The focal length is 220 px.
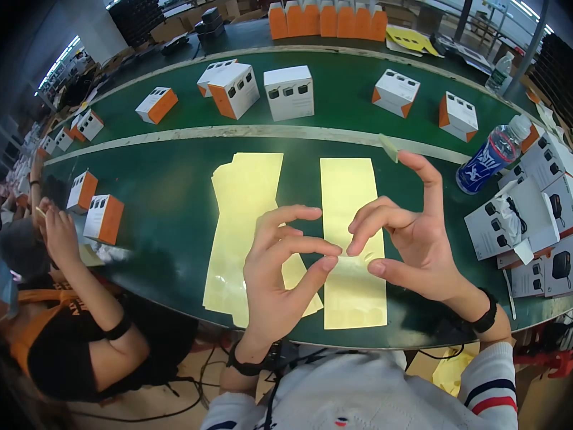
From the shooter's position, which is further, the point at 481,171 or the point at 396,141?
the point at 396,141

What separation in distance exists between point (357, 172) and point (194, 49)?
0.928m

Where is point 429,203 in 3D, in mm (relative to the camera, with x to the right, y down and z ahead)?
(124, -11, 161)

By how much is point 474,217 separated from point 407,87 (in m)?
0.349

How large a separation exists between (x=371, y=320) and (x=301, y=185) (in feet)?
0.904

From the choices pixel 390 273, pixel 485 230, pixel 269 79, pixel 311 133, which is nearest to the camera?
pixel 390 273

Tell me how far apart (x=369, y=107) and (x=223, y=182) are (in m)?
0.419

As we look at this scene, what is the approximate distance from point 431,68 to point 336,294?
823mm

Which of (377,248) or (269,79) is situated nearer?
(377,248)

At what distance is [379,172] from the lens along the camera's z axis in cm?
40.3

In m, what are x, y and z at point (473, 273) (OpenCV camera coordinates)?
(0.376, 0.117, 0.311)

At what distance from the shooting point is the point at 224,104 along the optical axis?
465mm

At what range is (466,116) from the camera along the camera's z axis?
376 millimetres

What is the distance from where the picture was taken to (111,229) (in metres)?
0.411

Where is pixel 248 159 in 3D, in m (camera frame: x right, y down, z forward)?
(-0.081, -0.118, 0.451)

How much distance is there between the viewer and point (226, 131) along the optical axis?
0.488 m

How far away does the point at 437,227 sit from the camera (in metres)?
0.153

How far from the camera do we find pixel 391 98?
42.8 centimetres

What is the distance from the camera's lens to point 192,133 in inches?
19.85

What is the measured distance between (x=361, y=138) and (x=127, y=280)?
2.030 ft

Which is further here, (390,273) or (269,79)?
(269,79)

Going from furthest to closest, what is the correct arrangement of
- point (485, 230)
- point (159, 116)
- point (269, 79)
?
point (159, 116) > point (269, 79) > point (485, 230)

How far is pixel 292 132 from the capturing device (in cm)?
46.4
